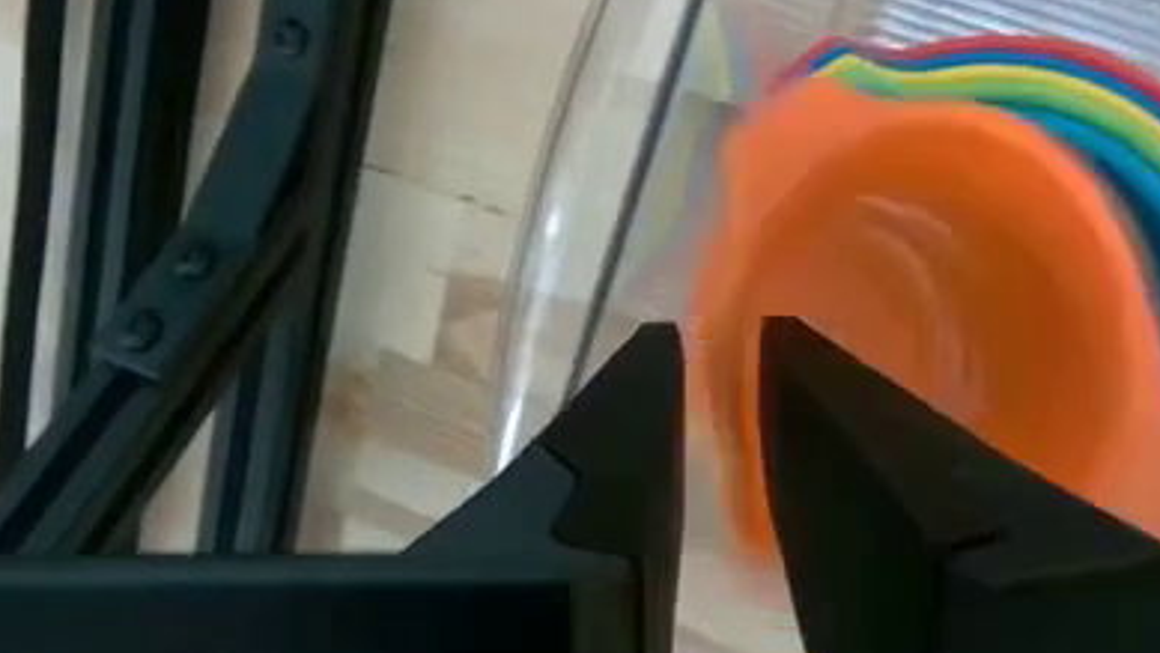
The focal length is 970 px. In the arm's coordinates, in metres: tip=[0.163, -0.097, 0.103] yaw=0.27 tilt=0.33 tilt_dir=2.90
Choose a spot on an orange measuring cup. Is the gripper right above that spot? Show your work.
Orange measuring cup: pixel (887, 240)
Going straight down, the gripper lands at: (826, 183)
Error right in the image ≈ 0.016 m
Error up in the image ≈ 0.006 m (measured parallel to the ground, though from here the point appears below the landing spot)
Image right, in the arm's axes = (cos(yaw), sin(yaw)) = (cos(0.27), sin(0.27)) = (0.964, 0.267)
Image up, in the arm's axes = (-sin(yaw), cos(yaw)) = (-0.267, 0.964)
Move = error right * image right + error up * image up = 0.016 * (0.964, 0.267) + 0.006 * (-0.267, 0.964) = (0.014, 0.010) m
New position = tip + move = (0.163, -0.097) + (0.014, 0.010) = (0.177, -0.087) m
Distance to move = sqrt(0.014^2 + 0.010^2) = 0.017 m
Lined up (within 0.02 m)? 0.017 < 0.02, so yes
